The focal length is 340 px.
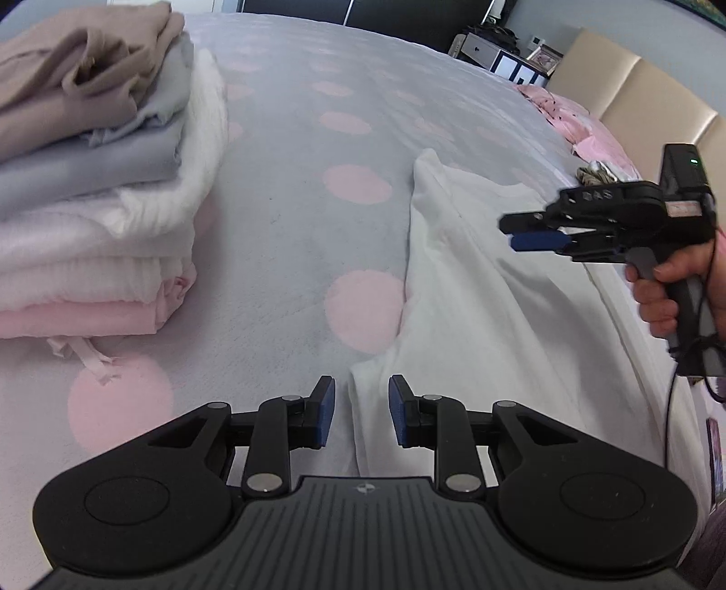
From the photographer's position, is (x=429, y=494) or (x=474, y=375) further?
(x=474, y=375)

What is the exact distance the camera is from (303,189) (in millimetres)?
304

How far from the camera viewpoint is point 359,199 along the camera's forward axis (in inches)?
12.62

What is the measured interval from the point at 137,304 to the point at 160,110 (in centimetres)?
10.0

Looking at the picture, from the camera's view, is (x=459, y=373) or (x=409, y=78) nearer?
(x=459, y=373)

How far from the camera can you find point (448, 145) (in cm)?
48.0

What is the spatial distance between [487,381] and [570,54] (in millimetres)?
1880

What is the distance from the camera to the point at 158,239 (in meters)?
0.132

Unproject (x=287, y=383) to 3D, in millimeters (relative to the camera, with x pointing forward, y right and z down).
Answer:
(198, -47, 48)

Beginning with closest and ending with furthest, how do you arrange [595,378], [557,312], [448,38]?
[595,378] → [557,312] → [448,38]

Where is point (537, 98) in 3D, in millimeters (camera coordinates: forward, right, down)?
(1062, 702, -835)

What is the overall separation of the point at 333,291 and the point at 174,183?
0.466 feet

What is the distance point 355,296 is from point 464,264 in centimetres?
10.8

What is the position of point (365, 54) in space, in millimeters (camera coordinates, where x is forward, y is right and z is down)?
(739, 0, -677)

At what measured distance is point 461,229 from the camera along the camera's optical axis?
12.06 inches

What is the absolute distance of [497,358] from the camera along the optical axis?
0.244 meters

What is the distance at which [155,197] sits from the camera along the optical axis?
11.6 centimetres

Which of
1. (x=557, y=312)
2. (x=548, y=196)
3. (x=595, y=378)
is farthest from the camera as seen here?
(x=548, y=196)

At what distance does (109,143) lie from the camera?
0.097 metres

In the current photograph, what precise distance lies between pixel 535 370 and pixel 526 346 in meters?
0.022

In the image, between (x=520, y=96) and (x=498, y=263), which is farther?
(x=520, y=96)

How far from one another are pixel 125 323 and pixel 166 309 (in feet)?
0.089

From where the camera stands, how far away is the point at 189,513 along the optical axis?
0.146 feet
